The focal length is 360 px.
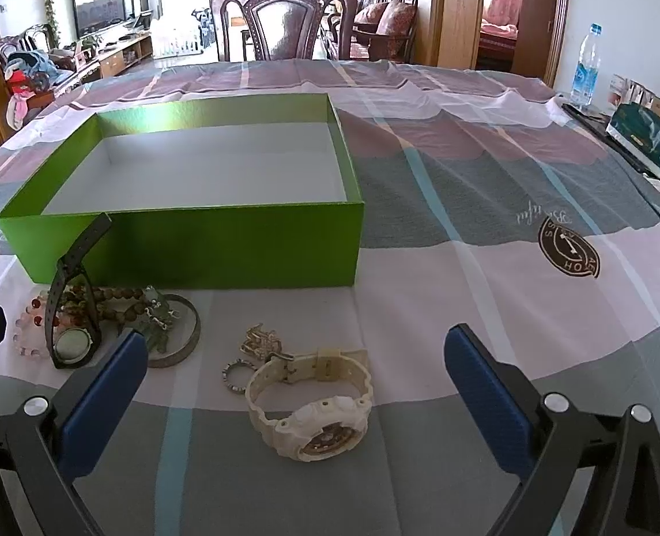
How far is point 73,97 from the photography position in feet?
1.897

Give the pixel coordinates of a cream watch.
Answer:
(313,407)

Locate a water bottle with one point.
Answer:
[585, 64]

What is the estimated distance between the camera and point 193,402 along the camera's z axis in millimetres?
189

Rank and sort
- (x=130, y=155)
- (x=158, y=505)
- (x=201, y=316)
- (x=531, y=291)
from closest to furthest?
(x=158, y=505) < (x=201, y=316) < (x=531, y=291) < (x=130, y=155)

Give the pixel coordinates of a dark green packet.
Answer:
(646, 135)

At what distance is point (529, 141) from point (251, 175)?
425 mm

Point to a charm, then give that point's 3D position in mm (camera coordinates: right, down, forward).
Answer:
(256,355), at (-44, 54, 209)

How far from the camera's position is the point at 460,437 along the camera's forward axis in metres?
0.181

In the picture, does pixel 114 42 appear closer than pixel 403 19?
No

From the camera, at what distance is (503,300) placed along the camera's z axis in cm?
25.3

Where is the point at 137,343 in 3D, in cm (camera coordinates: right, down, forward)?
(-5.9, 2.5, 9.7)

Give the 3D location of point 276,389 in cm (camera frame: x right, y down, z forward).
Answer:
(-3.0, 7.3, 20.1)

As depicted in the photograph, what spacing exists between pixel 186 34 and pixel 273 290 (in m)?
5.052

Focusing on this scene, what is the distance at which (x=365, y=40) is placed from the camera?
7.579 feet

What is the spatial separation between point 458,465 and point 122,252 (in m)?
0.250

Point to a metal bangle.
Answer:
(173,331)

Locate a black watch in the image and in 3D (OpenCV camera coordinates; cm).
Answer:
(72,309), at (-18.3, 3.6, 20.6)

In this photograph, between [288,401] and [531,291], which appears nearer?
[288,401]

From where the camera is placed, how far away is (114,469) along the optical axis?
0.150 metres

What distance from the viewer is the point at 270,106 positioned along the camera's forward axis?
0.348 meters

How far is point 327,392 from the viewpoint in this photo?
20.2 cm

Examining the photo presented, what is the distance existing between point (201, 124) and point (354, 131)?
0.193 meters
